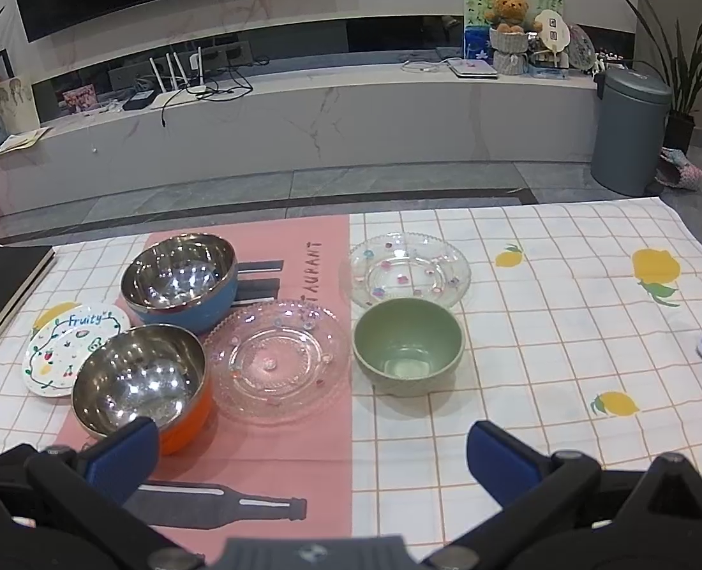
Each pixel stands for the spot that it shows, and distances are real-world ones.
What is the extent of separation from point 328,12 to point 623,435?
164.3cm

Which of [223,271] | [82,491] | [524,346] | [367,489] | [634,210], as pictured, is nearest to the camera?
[82,491]

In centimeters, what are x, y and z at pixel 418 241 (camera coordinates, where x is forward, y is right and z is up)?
(58.3, 8.3, 5.3)

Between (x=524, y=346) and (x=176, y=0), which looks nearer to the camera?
(x=524, y=346)

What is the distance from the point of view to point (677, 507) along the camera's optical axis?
6.8 cm

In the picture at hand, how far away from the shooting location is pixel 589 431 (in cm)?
38.0

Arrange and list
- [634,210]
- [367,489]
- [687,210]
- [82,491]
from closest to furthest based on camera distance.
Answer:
1. [82,491]
2. [367,489]
3. [634,210]
4. [687,210]

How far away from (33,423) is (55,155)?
1.551 meters

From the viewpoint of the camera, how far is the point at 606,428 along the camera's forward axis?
37.9cm

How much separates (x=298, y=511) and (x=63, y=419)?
273 mm

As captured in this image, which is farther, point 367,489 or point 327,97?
point 327,97

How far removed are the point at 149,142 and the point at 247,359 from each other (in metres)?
1.390

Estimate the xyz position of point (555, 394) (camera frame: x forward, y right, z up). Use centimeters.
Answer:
(41.4, 19.4, -10.0)

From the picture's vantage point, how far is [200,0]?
4.805 feet

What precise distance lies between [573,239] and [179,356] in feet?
1.660

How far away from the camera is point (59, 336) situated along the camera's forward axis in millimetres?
508

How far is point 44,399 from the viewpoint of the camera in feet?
1.448

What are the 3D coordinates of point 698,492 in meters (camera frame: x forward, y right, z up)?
(0.065, 0.066, -0.037)

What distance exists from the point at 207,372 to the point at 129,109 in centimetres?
155.3

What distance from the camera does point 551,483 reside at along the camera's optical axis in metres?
0.077

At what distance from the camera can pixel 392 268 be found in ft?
1.856

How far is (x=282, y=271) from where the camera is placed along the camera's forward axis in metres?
0.578

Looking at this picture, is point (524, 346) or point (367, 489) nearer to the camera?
point (367, 489)
